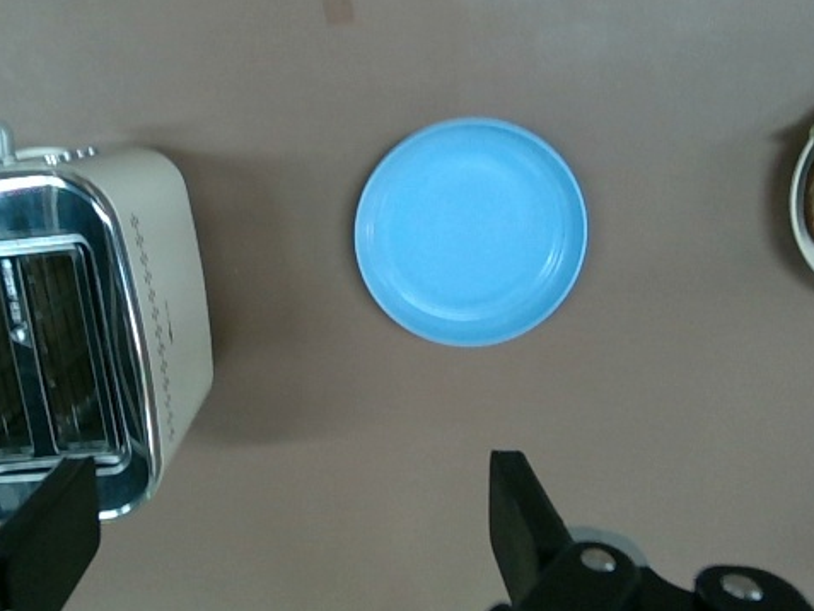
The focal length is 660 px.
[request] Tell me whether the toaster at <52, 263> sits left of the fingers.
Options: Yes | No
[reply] Yes
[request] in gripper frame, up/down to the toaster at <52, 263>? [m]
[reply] up 0.006 meters
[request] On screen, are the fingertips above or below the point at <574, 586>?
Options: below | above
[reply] above
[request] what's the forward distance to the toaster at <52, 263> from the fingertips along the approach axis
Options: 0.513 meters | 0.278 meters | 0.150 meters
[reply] 0.278 meters
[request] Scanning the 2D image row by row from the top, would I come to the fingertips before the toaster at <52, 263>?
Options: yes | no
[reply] no
